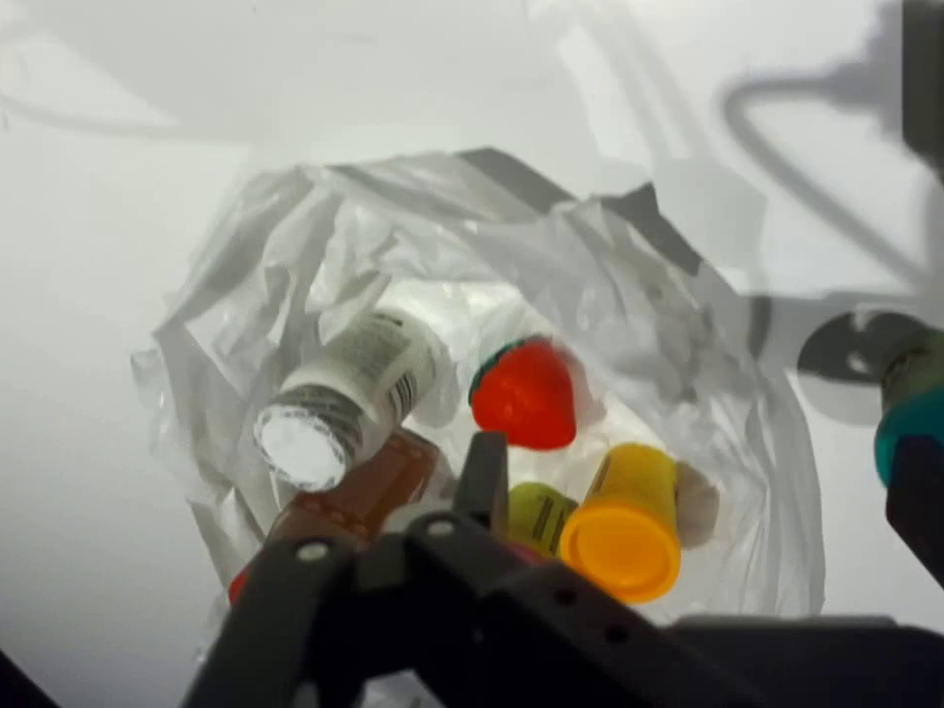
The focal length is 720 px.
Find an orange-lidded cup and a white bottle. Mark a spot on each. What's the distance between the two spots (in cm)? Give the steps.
Orange-lidded cup: at (617, 544), depth ≈ 29.9 cm
White bottle: at (346, 399), depth ≈ 27.6 cm
Difference across the image ≈ 12.1 cm
Depth difference = 29.9 - 27.6 = 2.3 cm
Total distance = sqrt(difference across the image^2 + depth difference^2) = sqrt(12.1^2 + 2.3^2) = 12.3 cm
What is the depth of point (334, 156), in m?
0.309
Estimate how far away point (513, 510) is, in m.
0.340
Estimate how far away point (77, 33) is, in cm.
31.2
